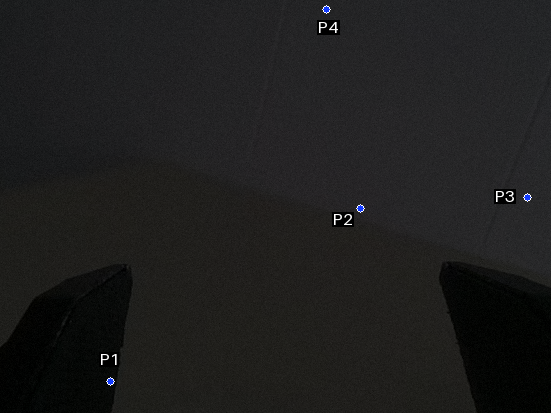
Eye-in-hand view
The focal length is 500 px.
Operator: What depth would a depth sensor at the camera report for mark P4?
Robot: 797 mm
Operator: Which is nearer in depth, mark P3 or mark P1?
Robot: mark P1
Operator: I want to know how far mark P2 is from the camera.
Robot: 810 mm
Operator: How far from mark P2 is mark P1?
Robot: 743 mm
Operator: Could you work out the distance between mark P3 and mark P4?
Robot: 425 mm
